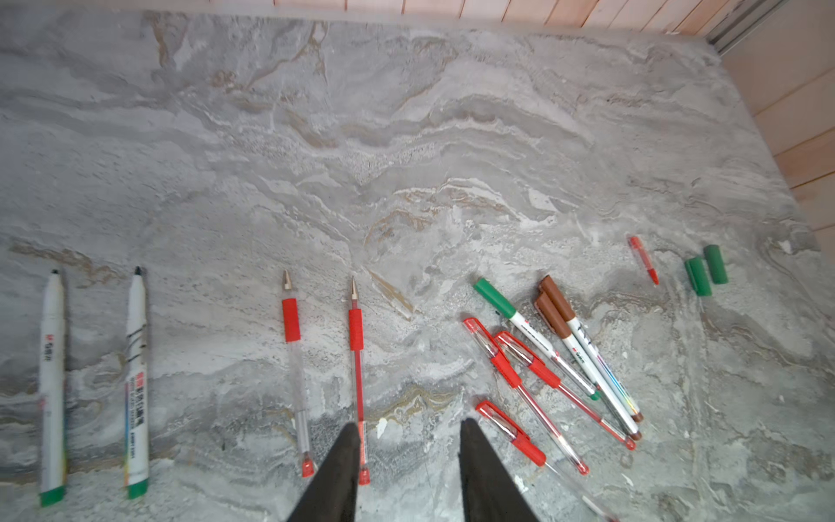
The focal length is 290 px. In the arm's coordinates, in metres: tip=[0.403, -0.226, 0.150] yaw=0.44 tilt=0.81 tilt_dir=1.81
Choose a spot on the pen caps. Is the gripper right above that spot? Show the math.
Pen caps: at (494, 299)
Spot straight below the gripper: (368, 402)
Error right in the image ≈ 0.106 m
Error up in the image ≈ 0.075 m
Image right, in the arm's axes = (cos(yaw), sin(yaw)) = (cos(0.44), sin(0.44)) = (0.905, 0.426)
Image up, in the arm's axes = (-sin(yaw), cos(yaw)) = (-0.426, 0.905)
Move = error right * image right + error up * image up = 0.106 * (0.905, 0.426) + 0.075 * (-0.426, 0.905) = (0.064, 0.113) m
New position = tip + move = (0.403, -0.226) + (0.064, 0.113) = (0.467, -0.113) m
Length of the move = sqrt(0.064^2 + 0.113^2) = 0.130 m
Lined up (within 0.02 m)? 0.130 >= 0.02, so no
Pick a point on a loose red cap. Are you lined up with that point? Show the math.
Loose red cap: at (644, 259)
Spot straight below the gripper: (368, 402)
Error right in the image ≈ 0.292 m
Error up in the image ≈ 0.125 m
Image right, in the arm's axes = (cos(yaw), sin(yaw)) = (cos(0.44), sin(0.44)) = (0.905, 0.426)
Image up, in the arm's axes = (-sin(yaw), cos(yaw)) = (-0.426, 0.905)
Move = error right * image right + error up * image up = 0.292 * (0.905, 0.426) + 0.125 * (-0.426, 0.905) = (0.211, 0.238) m
New position = tip + move = (0.403, -0.226) + (0.211, 0.238) = (0.614, 0.012) m
Length of the move = sqrt(0.211^2 + 0.238^2) = 0.318 m
Lined up (within 0.02 m)? 0.318 >= 0.02, so no
